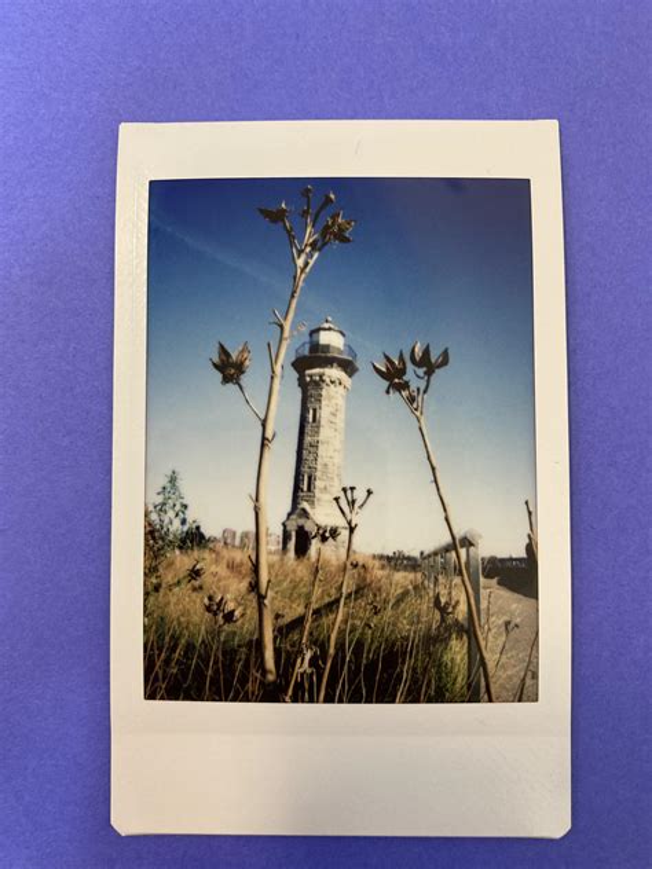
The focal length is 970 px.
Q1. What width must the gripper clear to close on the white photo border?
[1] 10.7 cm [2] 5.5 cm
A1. 2

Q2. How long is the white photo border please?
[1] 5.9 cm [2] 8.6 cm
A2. 2

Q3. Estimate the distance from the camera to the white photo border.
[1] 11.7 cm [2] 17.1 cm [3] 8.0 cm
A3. 1

